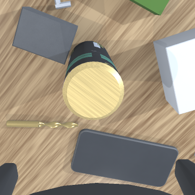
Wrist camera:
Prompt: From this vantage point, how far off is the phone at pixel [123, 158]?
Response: 376 mm

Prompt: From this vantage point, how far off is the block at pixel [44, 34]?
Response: 271 mm

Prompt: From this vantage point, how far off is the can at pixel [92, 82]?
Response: 197 mm

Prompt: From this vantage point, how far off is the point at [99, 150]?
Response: 368 mm

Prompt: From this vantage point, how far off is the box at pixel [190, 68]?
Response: 283 mm

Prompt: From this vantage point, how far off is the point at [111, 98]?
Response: 203 mm

